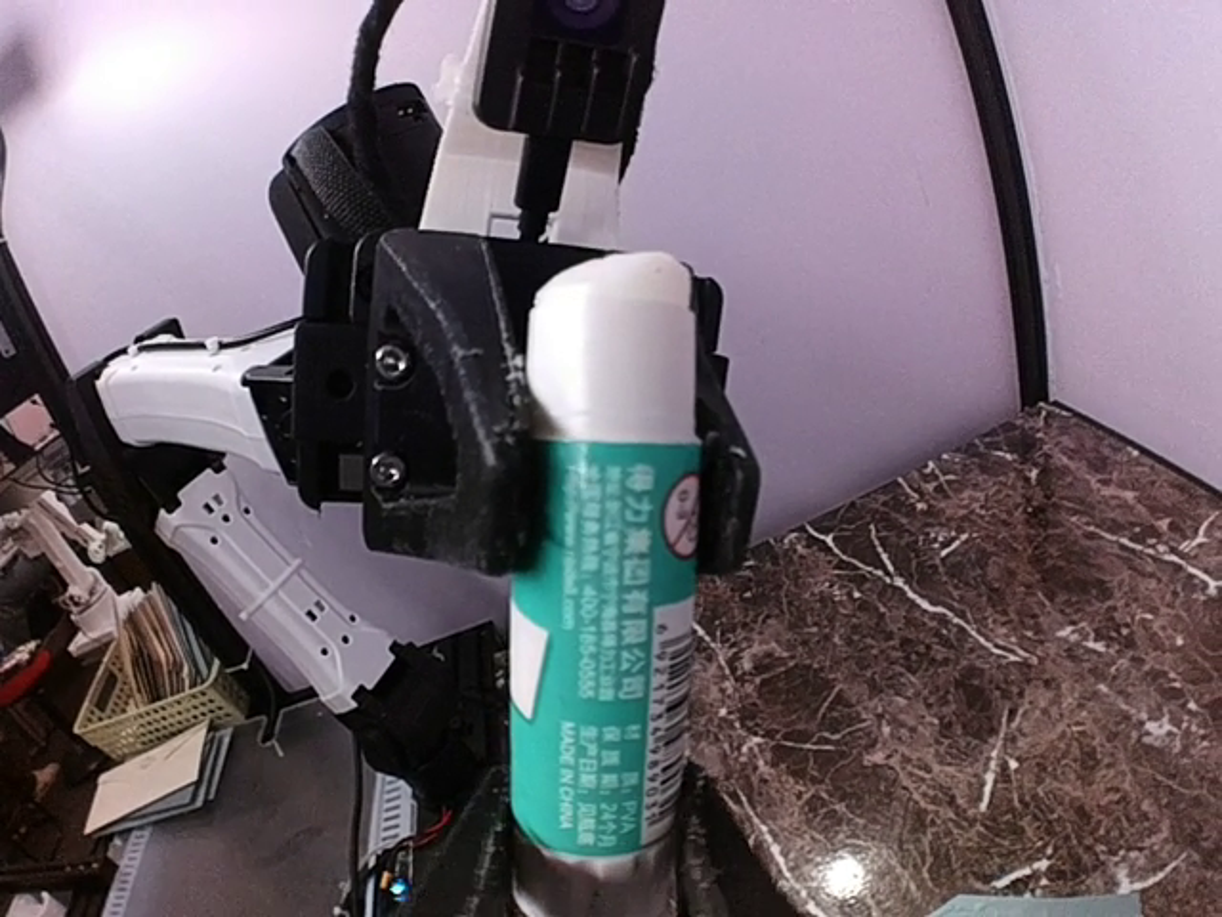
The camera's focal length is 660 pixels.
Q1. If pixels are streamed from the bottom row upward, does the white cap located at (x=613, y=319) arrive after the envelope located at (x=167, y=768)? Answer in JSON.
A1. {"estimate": "yes"}

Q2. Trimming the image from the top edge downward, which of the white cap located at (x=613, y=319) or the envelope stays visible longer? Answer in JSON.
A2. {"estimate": "the envelope"}

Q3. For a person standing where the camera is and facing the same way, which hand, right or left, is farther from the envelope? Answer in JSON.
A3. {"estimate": "right"}

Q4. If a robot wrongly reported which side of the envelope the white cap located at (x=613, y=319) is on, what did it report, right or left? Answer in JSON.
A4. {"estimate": "left"}

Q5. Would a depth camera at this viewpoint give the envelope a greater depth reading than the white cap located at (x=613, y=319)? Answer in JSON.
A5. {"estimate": "yes"}

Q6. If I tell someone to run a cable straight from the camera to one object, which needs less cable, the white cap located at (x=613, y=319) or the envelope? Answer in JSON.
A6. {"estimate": "the white cap"}

